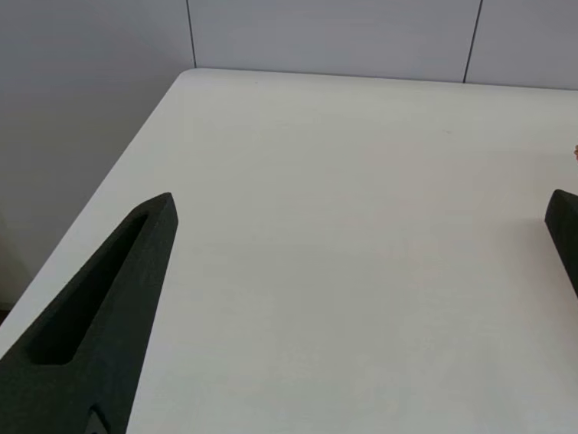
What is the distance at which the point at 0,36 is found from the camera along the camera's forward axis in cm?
68.7

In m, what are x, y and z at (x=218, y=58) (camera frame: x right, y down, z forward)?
(-0.093, -0.214, 0.684)

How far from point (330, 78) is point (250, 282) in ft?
1.261

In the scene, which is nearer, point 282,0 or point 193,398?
point 193,398

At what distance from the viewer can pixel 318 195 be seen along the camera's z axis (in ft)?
1.564

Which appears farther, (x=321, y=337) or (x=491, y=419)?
(x=321, y=337)

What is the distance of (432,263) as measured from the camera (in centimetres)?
40.7

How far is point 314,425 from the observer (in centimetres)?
30.0

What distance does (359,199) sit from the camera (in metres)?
0.471

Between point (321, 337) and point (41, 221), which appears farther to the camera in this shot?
point (41, 221)

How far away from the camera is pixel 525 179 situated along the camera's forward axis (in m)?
0.503

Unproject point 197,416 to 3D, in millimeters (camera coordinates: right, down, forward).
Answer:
(-56, 122, 305)

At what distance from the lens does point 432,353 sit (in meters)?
0.340

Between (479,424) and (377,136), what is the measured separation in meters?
0.347

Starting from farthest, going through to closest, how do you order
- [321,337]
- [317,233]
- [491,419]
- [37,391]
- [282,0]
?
1. [282,0]
2. [317,233]
3. [321,337]
4. [491,419]
5. [37,391]

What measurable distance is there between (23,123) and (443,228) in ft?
2.117

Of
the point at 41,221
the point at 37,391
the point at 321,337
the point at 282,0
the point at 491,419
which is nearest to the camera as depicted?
the point at 37,391

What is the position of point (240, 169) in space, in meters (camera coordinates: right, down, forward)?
(-0.047, -0.047, 0.507)

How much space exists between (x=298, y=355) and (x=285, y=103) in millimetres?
365

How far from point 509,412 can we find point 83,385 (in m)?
0.306

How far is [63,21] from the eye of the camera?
2.190ft

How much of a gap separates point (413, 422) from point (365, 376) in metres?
0.043

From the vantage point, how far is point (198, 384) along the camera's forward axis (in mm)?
322
